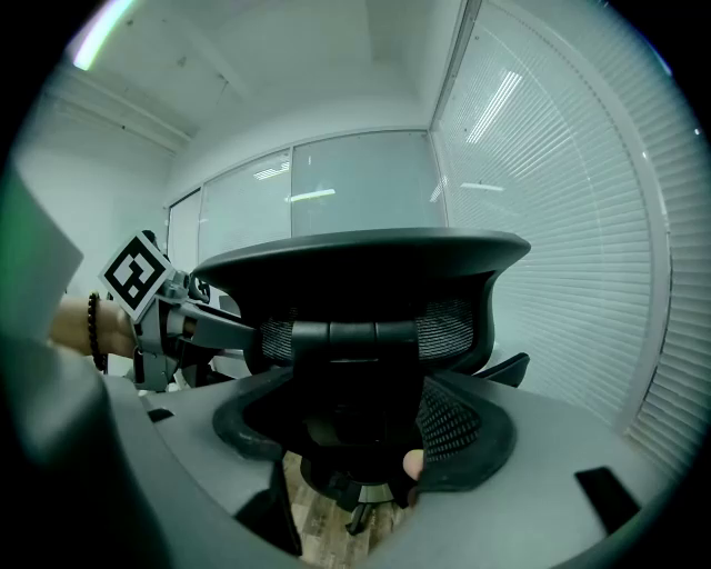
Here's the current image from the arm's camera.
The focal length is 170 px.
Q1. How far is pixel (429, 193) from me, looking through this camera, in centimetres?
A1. Around 122.1 cm.

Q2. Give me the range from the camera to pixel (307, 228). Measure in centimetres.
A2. Around 135.8 cm.

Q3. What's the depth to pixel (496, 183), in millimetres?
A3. Around 591 mm.

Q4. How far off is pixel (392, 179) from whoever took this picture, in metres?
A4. Around 1.256 m.

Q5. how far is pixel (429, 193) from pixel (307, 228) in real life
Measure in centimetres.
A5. Around 105.9 cm.

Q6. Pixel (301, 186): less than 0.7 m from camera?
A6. No.

